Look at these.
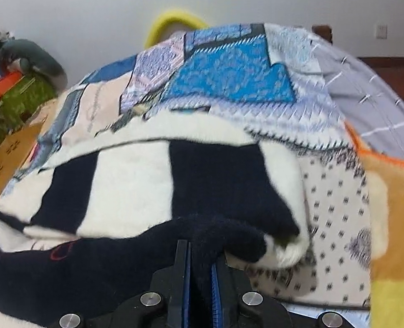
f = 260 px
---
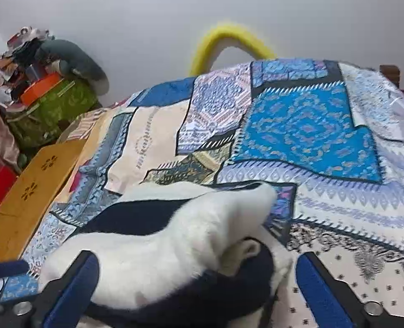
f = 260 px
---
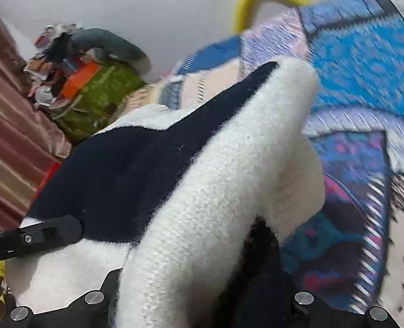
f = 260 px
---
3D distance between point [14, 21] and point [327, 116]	239.7 cm
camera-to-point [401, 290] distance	14.5 cm
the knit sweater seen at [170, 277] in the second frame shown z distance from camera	16.2 cm
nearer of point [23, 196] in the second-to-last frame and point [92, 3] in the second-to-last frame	Point [23, 196] in the second-to-last frame
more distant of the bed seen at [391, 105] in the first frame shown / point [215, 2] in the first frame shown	Point [215, 2] in the first frame shown
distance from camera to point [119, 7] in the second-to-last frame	128.4 cm
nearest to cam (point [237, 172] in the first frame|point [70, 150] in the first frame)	Point [237, 172] in the first frame
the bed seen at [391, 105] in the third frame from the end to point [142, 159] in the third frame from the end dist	43.9 cm
